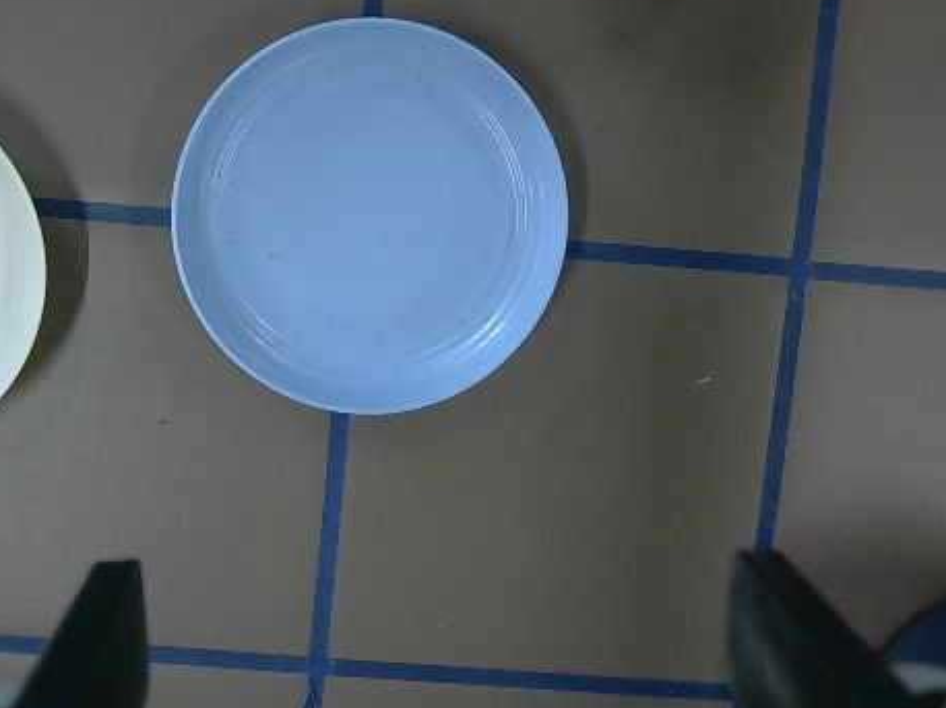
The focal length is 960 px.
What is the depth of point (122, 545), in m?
0.52
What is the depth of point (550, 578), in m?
0.53
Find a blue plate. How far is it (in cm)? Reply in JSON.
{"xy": [370, 190], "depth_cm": 50.4}
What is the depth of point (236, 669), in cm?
52.9
